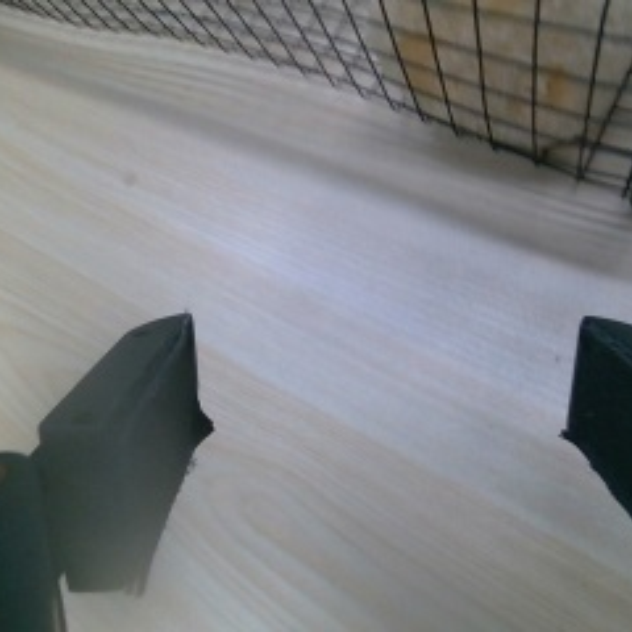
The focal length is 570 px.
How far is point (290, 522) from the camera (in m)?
0.166
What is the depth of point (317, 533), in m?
0.162
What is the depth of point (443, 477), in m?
0.156
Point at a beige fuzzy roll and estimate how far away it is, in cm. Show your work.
Location: (549, 106)
Opposite edges: (385, 76), (625, 76)
Size in pixels = 625 - 385 = 240 px
True size: about 7.7 cm
Distance from the camera = focal length * true size / size in pixels = 570 * 7.7 / 240 = 18.3 cm
